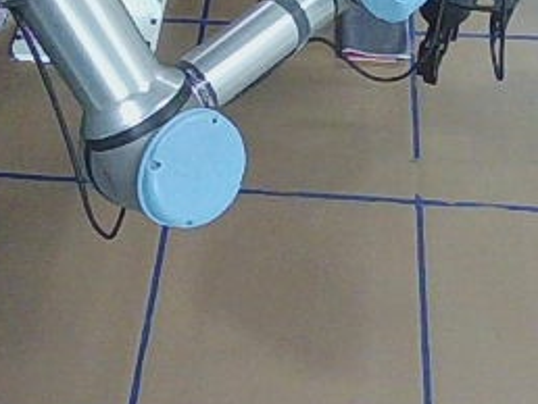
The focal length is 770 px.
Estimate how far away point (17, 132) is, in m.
1.32
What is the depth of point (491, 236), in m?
1.20
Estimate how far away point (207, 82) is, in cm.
90.1
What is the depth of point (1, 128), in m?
1.32
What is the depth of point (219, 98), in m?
0.92
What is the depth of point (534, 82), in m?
1.39
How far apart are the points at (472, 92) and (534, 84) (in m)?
0.12
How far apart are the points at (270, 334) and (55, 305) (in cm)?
31.8
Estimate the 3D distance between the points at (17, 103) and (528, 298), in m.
0.91
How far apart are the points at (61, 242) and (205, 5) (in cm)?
58.9
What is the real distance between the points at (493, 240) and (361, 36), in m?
0.48
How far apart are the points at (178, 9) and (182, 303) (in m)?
0.65
